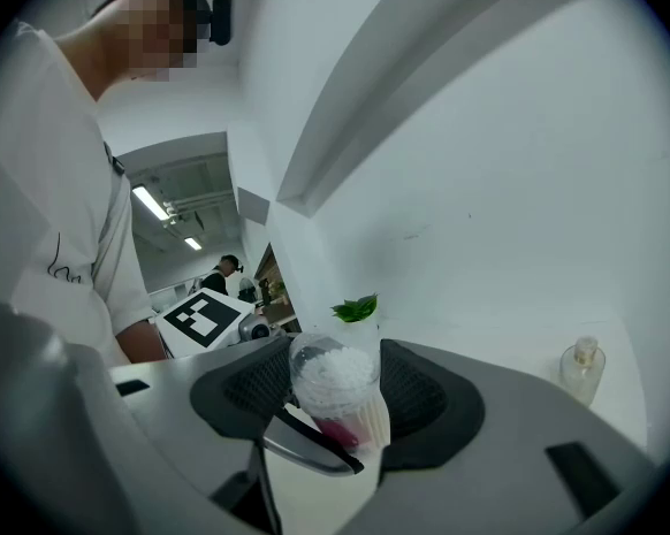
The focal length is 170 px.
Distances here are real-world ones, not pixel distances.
Prompt: From point <479, 273>, how far is point <477, 245>?
Response: 67 mm

Prompt: What distance separates point <292, 364> from the camera?
Response: 93 mm

Prompt: distance from camera to point <479, 273>?
Response: 343 mm

